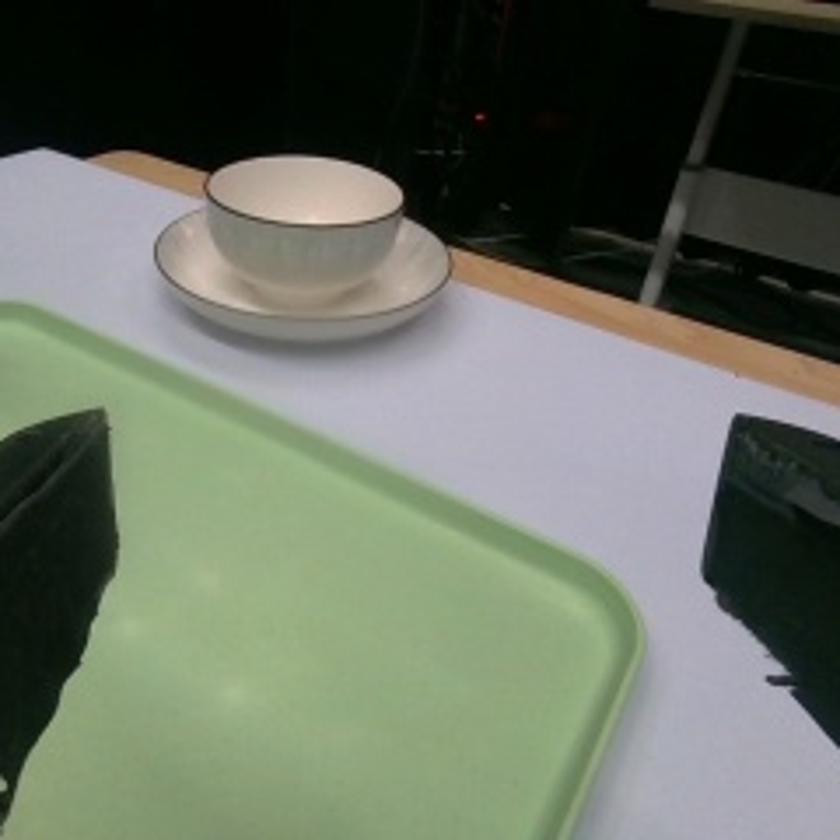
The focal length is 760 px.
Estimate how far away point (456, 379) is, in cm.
41.4
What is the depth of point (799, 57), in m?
1.591
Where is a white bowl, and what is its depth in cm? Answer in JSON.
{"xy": [306, 257], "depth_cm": 40.4}
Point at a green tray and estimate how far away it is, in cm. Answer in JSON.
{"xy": [355, 677], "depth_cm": 25.3}
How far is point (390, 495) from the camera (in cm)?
32.5
